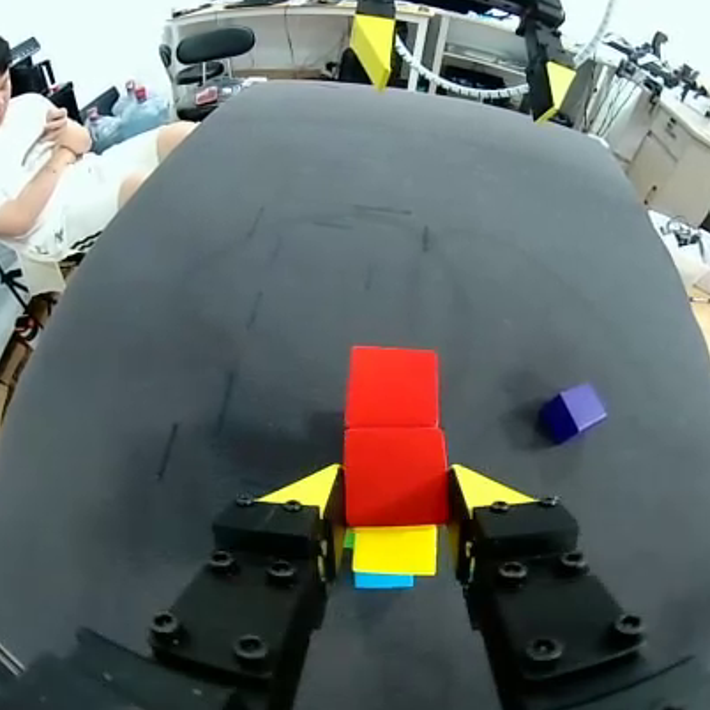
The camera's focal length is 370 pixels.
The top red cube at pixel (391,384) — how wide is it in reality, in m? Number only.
0.030
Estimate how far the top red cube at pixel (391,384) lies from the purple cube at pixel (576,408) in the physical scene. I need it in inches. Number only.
6.5
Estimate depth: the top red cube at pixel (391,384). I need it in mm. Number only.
123
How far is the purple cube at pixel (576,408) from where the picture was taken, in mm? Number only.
226
